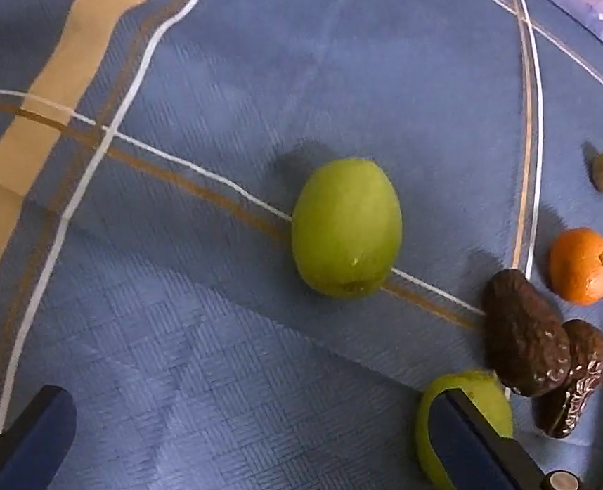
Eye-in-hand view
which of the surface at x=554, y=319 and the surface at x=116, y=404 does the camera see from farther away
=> the surface at x=554, y=319
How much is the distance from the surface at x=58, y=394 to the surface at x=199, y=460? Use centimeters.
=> 6.4 centimeters
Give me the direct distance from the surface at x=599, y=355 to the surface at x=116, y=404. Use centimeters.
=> 20.1 centimeters
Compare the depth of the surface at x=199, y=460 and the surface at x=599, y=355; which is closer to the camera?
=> the surface at x=199, y=460
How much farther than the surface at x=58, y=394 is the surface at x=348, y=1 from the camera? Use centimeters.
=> 11.9 centimeters
